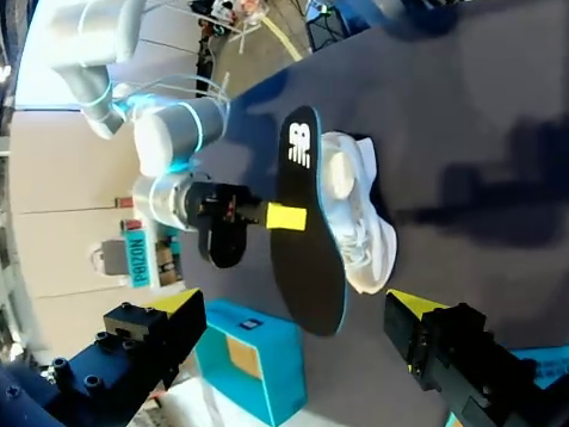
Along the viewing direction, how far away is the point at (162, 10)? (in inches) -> approx. 68 in
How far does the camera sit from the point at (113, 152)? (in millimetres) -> approx. 1722 mm
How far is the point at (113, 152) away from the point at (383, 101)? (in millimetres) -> approx. 2107 mm
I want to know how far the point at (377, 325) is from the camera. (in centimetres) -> approx. 45 cm
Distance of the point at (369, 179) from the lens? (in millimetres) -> approx. 418 mm
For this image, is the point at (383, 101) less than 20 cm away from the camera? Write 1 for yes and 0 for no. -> 0
